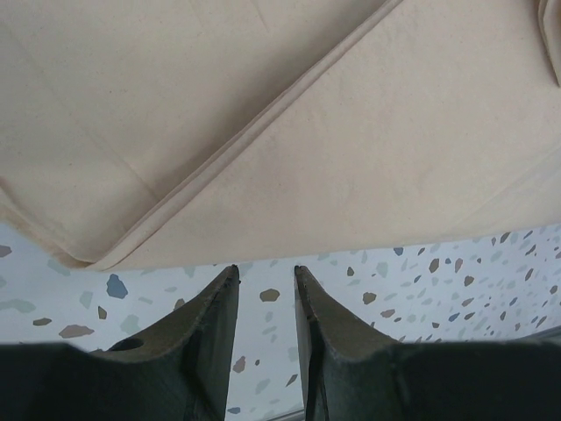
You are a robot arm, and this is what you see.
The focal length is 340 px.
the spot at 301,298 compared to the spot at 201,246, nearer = spot at 301,298
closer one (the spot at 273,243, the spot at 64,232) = spot at 64,232
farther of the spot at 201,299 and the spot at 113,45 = spot at 113,45
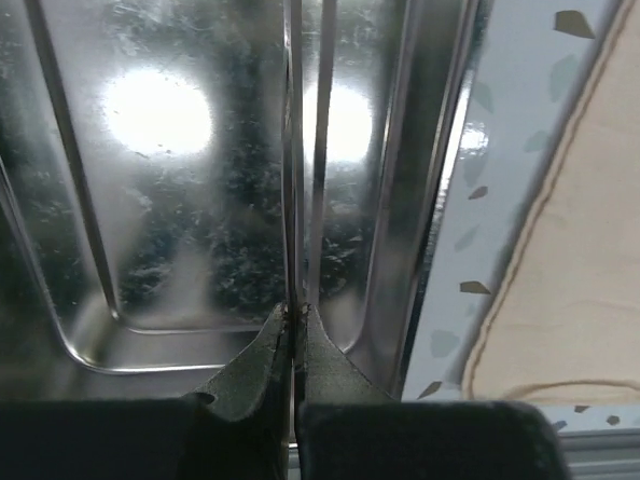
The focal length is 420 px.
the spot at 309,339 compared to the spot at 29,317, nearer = spot at 309,339
